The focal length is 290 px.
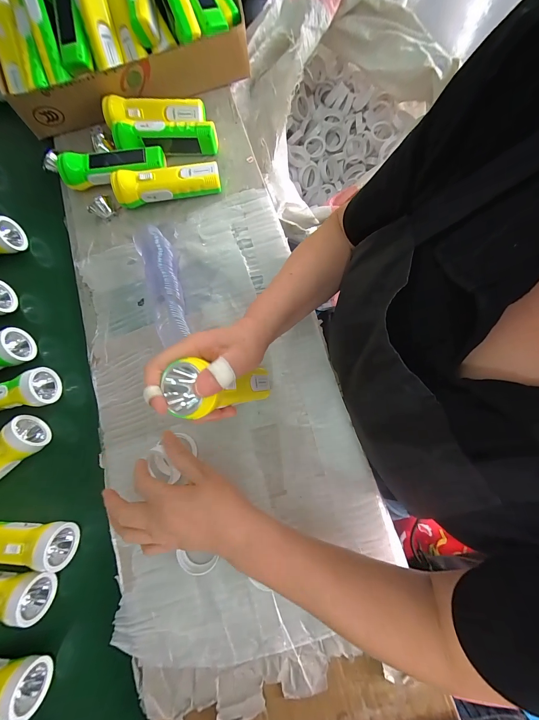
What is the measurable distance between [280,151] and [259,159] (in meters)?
0.040

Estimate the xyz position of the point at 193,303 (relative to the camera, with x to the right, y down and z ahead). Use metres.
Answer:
(-0.113, -0.084, 0.429)

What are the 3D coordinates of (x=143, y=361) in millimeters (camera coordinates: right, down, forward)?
(-180, 1, 410)

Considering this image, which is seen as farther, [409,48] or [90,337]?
[409,48]

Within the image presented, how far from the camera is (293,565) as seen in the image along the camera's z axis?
0.829ft

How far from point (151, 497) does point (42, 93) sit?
526 mm

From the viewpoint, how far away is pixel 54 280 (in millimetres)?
471

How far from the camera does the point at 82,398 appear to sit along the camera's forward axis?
0.445m

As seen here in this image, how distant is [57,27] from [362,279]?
18.76 inches

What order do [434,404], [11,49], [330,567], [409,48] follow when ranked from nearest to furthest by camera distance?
1. [434,404]
2. [330,567]
3. [11,49]
4. [409,48]

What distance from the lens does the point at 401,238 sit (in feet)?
0.741

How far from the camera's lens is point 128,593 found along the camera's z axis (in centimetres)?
34.8

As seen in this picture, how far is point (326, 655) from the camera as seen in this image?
32.8 cm

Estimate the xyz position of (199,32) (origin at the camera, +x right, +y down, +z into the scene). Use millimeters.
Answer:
(-88, -416, 366)

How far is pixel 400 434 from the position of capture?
0.221 meters

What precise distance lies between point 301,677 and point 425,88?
0.909 meters

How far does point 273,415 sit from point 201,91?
21.00 inches

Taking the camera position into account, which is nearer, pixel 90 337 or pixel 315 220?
pixel 90 337

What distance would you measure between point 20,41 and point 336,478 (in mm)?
672

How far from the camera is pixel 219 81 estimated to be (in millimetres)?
461

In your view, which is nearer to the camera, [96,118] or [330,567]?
[330,567]

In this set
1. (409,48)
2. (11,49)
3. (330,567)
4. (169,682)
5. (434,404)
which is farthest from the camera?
(409,48)

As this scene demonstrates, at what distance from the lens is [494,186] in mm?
171
